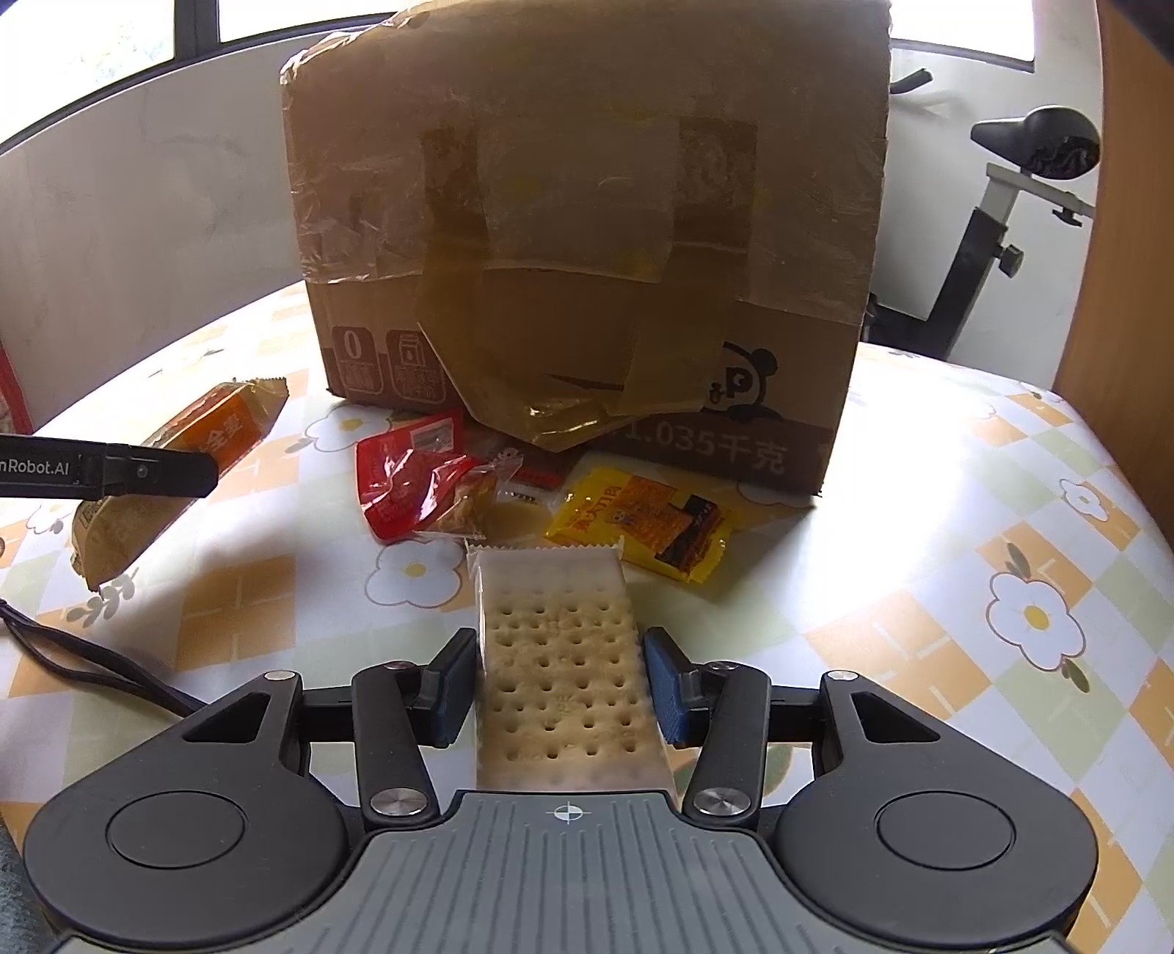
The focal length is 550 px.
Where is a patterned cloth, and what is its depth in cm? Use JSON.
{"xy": [976, 558], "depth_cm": 19.4}
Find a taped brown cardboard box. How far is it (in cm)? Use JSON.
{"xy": [577, 220], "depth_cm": 18.1}
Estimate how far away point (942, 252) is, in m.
0.795
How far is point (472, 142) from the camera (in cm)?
17.7
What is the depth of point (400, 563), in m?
0.197
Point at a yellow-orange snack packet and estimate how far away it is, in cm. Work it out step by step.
Location: (670, 531)
Edges: (567, 499), (724, 549)
Apparent span = sqrt((724 - 567)**2 + (549 - 499)**2) = 165 px
Real span ~ 6.3 cm
Depth = focal length * real span / apparent span = 550 * 6.3 / 165 = 21.0 cm
